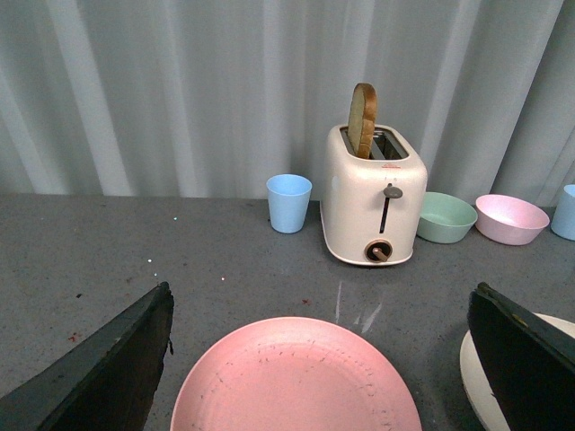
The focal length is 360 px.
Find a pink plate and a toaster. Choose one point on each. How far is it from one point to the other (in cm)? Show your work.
Pink plate: at (282, 373), depth ~ 39.5 cm
Toaster: at (372, 199), depth ~ 48.2 cm
Gap across the image ~ 23.0 cm
Depth gap = 48.2 - 39.5 = 8.7 cm
Straight-line distance = sqrt(gap across the image**2 + depth gap**2) = sqrt(23.0**2 + 8.7**2) = 24.6 cm
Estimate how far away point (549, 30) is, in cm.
55.5
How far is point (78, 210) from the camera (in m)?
0.684
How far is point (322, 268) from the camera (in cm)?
55.2
